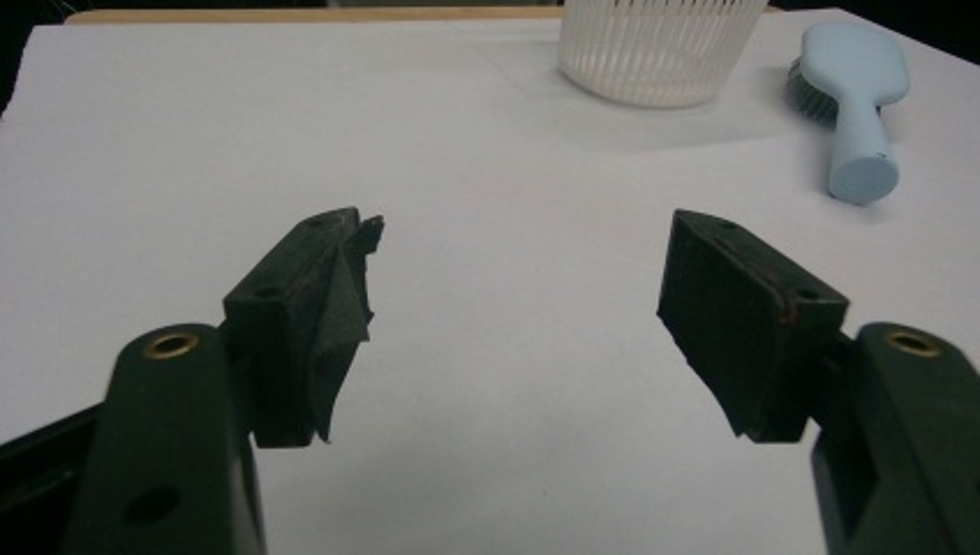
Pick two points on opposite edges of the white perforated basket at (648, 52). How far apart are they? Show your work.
Real size ≈ 11.8 cm
Edge pixels: (560, 54), (738, 54)
Apparent size = 738 − 560 = 178 px
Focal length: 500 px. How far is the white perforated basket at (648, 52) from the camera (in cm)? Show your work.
Depth = focal length × real size / apparent size = 500 × 11.8 / 178 = 33.1 cm
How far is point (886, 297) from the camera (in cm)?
22.7
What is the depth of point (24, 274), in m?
0.174
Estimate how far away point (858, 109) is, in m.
0.311
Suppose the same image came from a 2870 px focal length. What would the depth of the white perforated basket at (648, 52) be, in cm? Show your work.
Depth = focal length × real size / apparent size = 2870 × 11.8 / 178 = 190.3 cm
